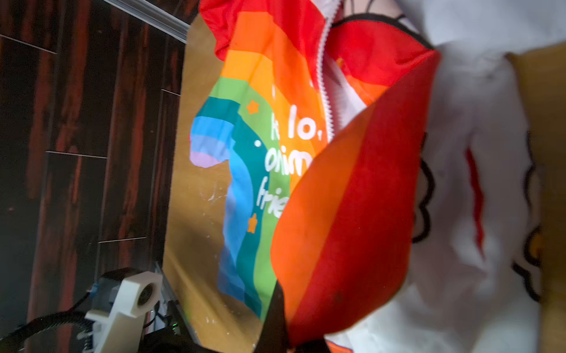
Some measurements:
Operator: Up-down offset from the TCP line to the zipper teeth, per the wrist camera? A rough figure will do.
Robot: up: 0.10 meters
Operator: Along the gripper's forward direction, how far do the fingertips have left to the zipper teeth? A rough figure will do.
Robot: 0.12 meters
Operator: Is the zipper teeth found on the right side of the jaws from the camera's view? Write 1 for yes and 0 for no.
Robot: 1
